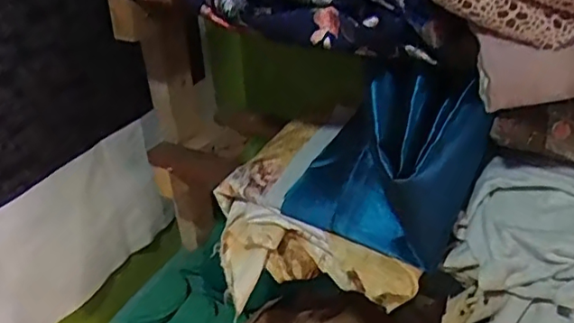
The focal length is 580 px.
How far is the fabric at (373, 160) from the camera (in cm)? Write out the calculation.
Edge pixels: (425, 73), (357, 243)
Real span ≈ 18.9 cm
Apparent span = √((425 - 357)² + (243 - 73)²) = 183 px
Depth = focal length × real span / apparent span = 580 × 18.9 / 183 = 59.9 cm
